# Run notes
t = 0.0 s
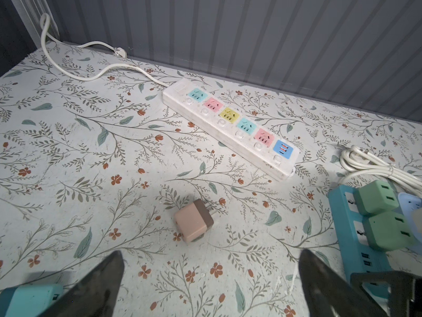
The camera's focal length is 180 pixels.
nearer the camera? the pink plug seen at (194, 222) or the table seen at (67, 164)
the pink plug

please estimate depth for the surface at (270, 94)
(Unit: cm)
50.3 cm

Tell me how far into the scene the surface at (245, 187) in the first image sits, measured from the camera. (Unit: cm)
32.0 cm

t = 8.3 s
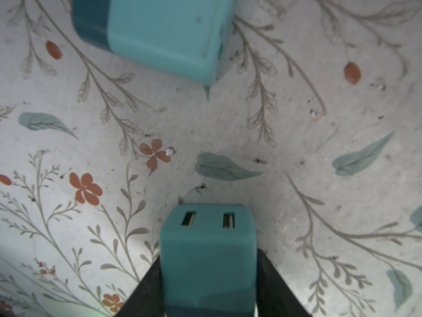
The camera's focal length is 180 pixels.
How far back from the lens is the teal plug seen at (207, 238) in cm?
7.0 cm

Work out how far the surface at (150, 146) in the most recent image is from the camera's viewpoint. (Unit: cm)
8.8 cm

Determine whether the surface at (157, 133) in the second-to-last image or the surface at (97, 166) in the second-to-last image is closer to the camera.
the surface at (97, 166) in the second-to-last image

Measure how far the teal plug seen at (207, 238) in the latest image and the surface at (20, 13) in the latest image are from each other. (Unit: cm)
12.2 cm

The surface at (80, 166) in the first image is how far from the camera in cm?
28.4 cm

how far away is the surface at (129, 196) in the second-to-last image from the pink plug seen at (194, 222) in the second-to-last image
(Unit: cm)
10.9 cm

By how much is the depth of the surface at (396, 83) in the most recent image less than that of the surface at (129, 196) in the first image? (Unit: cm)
20.3 cm

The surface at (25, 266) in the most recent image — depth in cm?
12.0 cm

